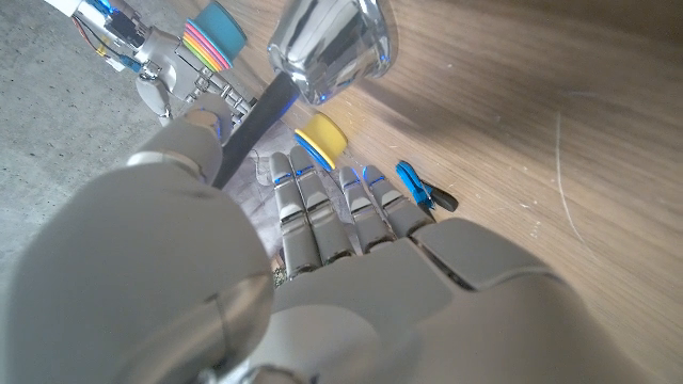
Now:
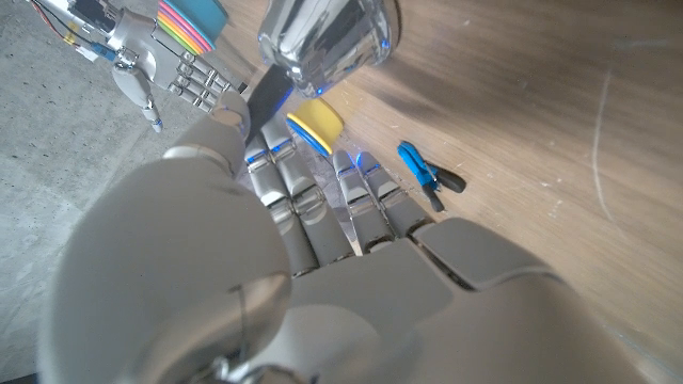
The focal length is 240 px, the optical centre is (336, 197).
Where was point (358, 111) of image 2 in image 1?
[360, 131]
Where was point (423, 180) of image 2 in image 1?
[419, 198]
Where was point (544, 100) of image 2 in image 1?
[515, 132]
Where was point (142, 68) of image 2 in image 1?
[163, 80]
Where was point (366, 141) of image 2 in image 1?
[368, 159]
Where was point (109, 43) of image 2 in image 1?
[136, 56]
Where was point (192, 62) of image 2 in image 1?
[210, 77]
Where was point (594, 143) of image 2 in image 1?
[557, 170]
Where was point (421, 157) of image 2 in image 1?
[417, 176]
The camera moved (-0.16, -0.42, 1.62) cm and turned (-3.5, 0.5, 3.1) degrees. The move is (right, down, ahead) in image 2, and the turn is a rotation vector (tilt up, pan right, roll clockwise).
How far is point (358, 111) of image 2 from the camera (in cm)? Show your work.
Same point in image 1: (360, 131)
Lens distortion: small
Without the rotation = (360, 131) rotated by (3.5, -0.5, -3.1) degrees = (354, 114)
Parallax in x = 354 − 358 = -4 px, too small to triangulate
Depth by eye ≈ 27.3 cm
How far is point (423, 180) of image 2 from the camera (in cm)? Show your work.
Same point in image 1: (419, 198)
Lens distortion: small
Without the rotation = (419, 198) rotated by (3.5, -0.5, -3.1) degrees = (416, 179)
Parallax in x = 416 − 423 = -7 px, too small to triangulate
Depth by eye ≈ 24.5 cm
